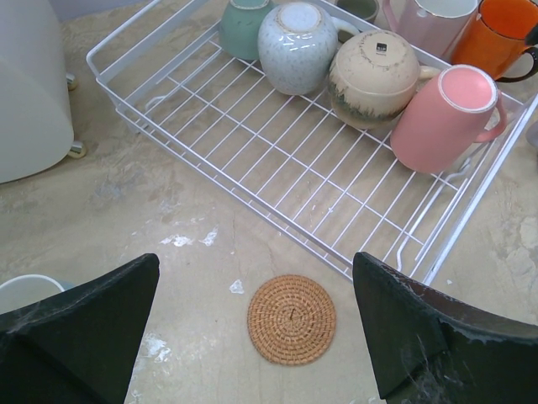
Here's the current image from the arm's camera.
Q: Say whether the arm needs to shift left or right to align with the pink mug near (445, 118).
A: Right
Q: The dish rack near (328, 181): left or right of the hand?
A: Right
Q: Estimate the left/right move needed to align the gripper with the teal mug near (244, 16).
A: 26 millimetres left
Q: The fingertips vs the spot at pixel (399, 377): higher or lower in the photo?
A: Higher
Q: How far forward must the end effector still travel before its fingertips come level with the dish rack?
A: About 234 millimetres
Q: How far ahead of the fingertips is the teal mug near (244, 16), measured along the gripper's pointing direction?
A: About 374 millimetres
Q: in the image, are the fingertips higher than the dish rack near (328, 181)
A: No
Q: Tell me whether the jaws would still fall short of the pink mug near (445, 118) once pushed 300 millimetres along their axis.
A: No
